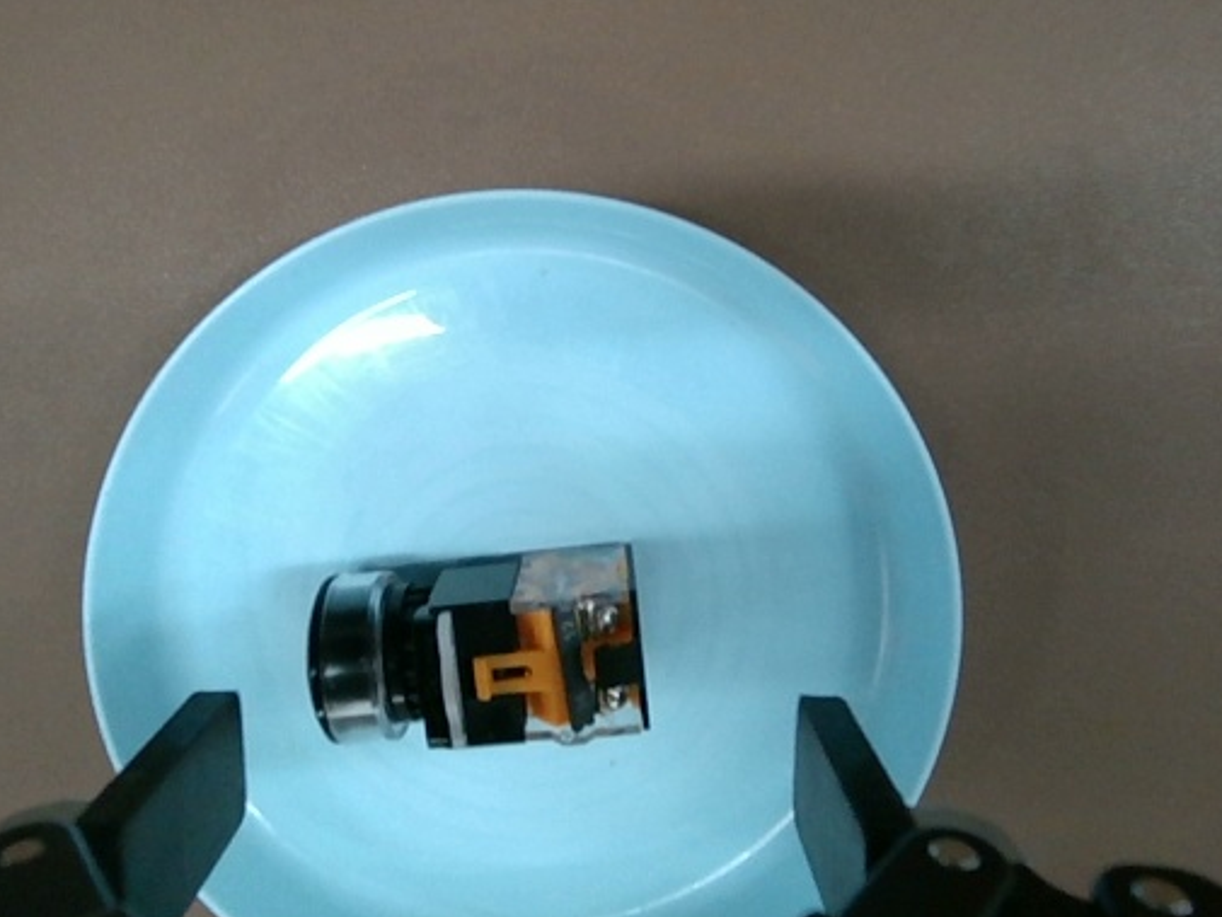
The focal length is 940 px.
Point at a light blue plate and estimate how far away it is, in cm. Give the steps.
Position in the image: (477, 371)
Endpoints: (88, 577), (957, 577)
Size in the image = 957 - 88 = 869 px
True size ≈ 18.2 cm
Depth = focal length * true size / size in the image = 940 * 18.2 / 869 = 19.7 cm
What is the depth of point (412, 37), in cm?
20.2
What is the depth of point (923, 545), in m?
0.20
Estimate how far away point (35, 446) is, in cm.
21.2
